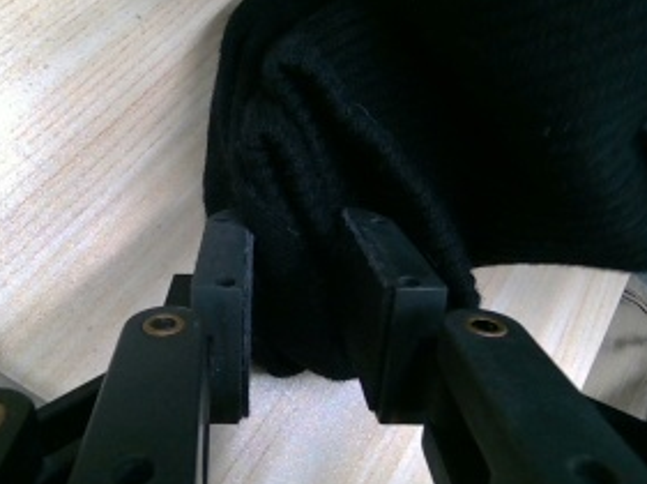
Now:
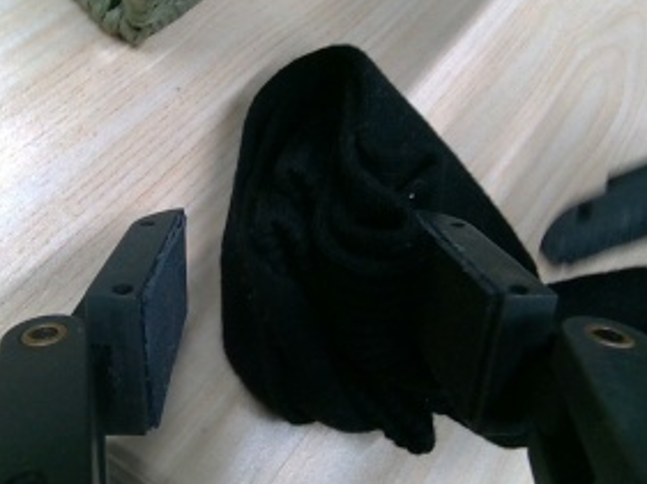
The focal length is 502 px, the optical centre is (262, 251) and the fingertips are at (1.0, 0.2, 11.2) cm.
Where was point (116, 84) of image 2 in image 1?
[67, 11]
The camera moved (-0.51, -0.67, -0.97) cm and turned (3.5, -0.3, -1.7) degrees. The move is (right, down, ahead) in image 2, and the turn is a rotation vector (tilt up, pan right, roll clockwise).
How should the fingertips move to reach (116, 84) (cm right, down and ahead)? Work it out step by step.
Match in image 1: (67, 11)
Lens distortion: small
With the camera's turn undone = (67, 11) rotated by (-3.5, 0.3, 1.7) degrees = (82, 43)
Shift in y = 43 - 84 = -41 px
Pixels from centre = 43 - 251 = -208 px
Depth = (focal length * move down - pixels from centre * move ahead) / shift = (502 * (-0.67) - (-208) * (-0.97)) / (-41) = (-336.34 - 201.76) / (-41) = -538.1 / (-41) = 13.1 cm
Right of the camera = (x - centre x) * depth / focal length = (116 - 262) * 13.1 / 502 = -3.8 cm
Down from the camera = (y - centre y) * depth / focal length = (84 - 251) * 13.1 / 502 = -4.4 cm
From the fingertips = (right, down, depth) - fingertips = (-3.8, -4.4, 13.1) - (1.0, 0.2, 11.2) = (-4.8, -4.6, 1.9) cm
If I closed now, would that point be between the fingertips? no
